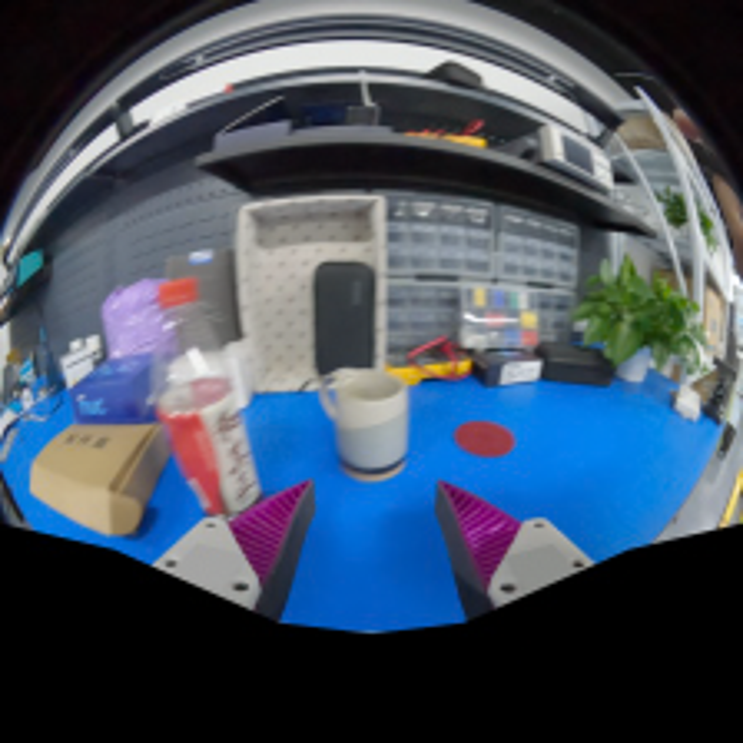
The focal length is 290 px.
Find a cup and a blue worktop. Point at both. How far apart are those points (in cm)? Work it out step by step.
Cup: at (369, 422), depth ≈ 28.4 cm
Blue worktop: at (582, 466), depth ≈ 29.7 cm
Difference in the image plane ≈ 29.4 cm
Depth difference = 29.7 - 28.4 = 1.3 cm
Total distance = sqrt(difference in the image plane^2 + depth difference^2) = sqrt(29.4^2 + 1.3^2) = 29.4 cm
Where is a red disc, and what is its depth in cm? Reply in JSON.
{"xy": [485, 436], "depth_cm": 38.8}
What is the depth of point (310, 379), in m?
0.55
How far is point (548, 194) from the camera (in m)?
0.51
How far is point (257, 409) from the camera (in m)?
0.47
